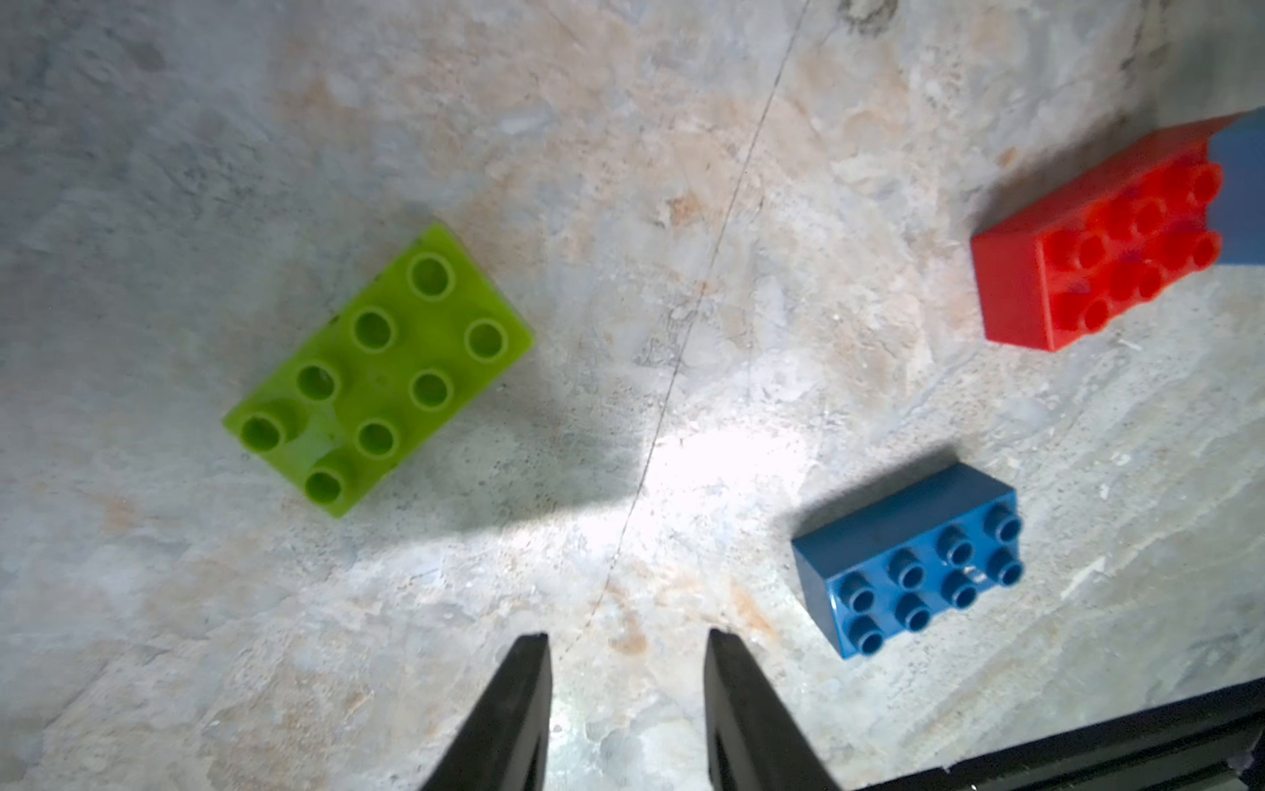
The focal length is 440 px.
What is the true length of the lime-green brick, not its size in pixels? Write numbers in words.
six centimetres
Say the depth of the lime-green brick. Write numbers in words.
ten centimetres
